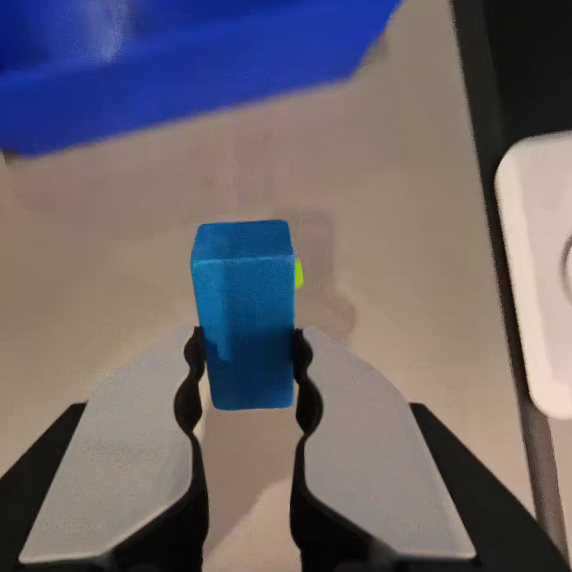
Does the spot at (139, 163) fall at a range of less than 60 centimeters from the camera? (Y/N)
Y
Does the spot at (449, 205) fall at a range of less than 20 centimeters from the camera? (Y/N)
N
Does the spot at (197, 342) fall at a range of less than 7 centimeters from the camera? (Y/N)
N
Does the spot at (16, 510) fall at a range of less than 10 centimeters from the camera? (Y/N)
Y
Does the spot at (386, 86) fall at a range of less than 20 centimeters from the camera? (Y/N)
N
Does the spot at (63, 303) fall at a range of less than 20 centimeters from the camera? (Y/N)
N
